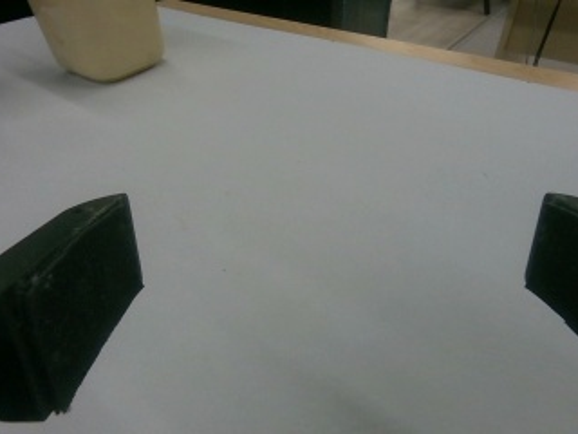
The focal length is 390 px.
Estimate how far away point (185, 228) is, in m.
0.211
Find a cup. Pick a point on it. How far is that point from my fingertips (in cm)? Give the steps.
Where the fingertips would meet: pixel (335, 239), depth ≈ 11.2 cm
Cup: pixel (103, 35), depth ≈ 32.8 cm
Ahead = object depth - fingertip depth = 32.8 - 11.2 = 21.6 cm
Right of the fingertips ≈ -17.8 cm
Down from the fingertips ≈ -15.9 cm
Total distance = √(ahead² + right² + down²) = √(21.6² + (-17.8)² + (-15.9)²) = 32.2 cm
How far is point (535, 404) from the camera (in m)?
0.137
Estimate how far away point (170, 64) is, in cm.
39.2
